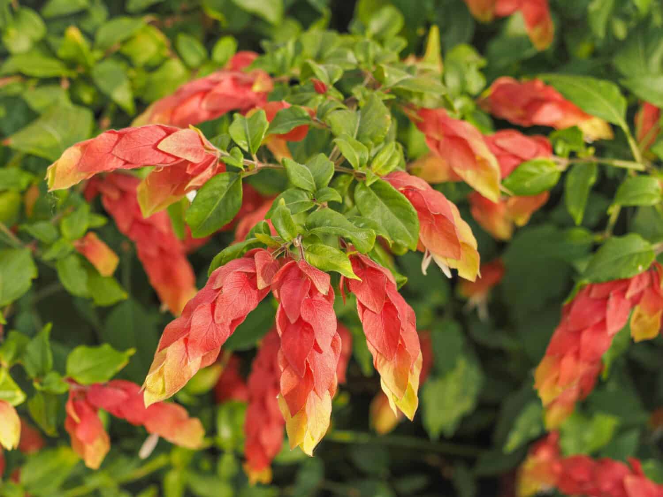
How far from the camera would you say the green stem at pixel (x=403, y=443) is in cm?
59.8 cm.

